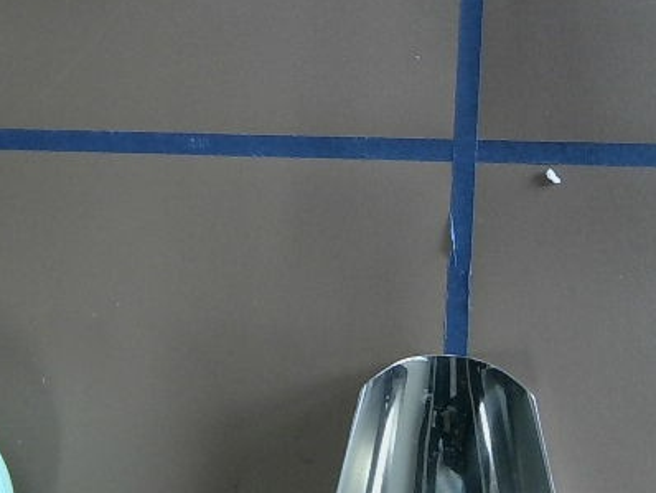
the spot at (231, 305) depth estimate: 34.5 cm
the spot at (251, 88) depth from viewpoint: 35.1 cm
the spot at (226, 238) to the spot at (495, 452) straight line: 14.9 cm
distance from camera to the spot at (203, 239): 35.0 cm
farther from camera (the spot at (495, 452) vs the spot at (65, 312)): The spot at (65, 312)
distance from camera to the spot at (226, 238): 34.8 cm
